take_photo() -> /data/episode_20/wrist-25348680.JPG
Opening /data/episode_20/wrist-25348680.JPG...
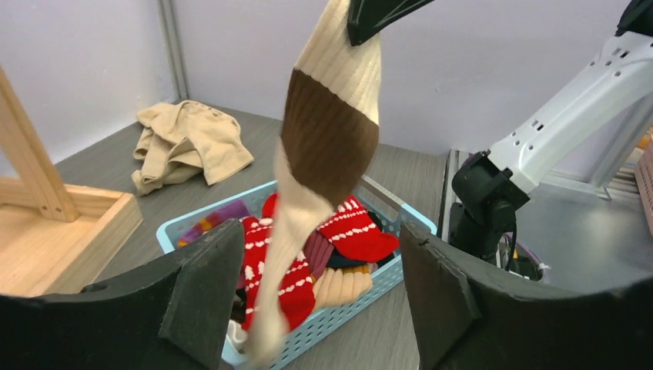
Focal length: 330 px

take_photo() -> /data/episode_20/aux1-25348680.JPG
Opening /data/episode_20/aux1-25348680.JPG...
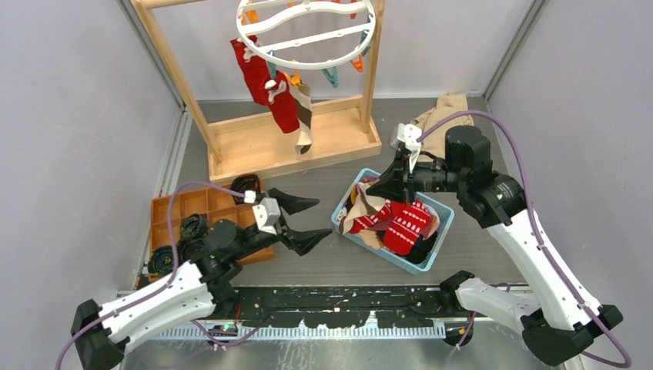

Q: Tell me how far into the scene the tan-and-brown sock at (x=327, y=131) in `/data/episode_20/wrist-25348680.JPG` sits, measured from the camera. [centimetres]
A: 18.4 centimetres.
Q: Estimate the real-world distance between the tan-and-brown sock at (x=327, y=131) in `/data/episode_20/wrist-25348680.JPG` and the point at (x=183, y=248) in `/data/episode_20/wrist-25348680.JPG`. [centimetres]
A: 10.3 centimetres.
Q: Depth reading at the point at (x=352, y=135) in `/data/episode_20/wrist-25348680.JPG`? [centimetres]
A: 18.5 centimetres.
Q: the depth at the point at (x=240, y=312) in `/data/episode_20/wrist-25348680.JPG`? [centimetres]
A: 34.1 centimetres.
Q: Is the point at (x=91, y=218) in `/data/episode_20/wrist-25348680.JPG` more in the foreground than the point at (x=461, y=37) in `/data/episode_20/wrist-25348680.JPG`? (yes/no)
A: Yes.
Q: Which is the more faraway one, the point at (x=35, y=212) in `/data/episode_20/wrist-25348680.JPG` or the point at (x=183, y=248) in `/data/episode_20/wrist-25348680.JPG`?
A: The point at (x=35, y=212) in `/data/episode_20/wrist-25348680.JPG`.
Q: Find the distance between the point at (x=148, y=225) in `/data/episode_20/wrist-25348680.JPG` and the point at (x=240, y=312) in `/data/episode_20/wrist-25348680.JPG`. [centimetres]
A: 26.6 centimetres.
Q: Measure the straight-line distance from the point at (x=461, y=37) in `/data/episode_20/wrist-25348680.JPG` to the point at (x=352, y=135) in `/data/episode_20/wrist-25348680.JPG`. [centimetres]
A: 57.4 centimetres.
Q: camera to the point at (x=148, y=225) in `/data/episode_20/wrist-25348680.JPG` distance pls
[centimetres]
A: 51.5 centimetres.
